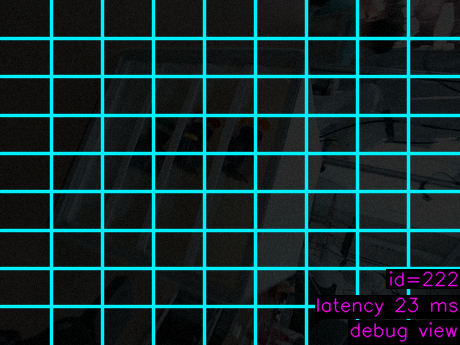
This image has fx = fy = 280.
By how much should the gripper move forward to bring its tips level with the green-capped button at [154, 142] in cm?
22.1cm
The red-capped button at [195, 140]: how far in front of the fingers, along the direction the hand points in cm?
18.9cm
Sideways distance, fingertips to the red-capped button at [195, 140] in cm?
3.6cm left
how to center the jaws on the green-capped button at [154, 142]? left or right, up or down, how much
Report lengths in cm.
9.6cm left, 8.8cm up
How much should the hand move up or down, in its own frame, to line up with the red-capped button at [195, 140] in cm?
8.9cm up
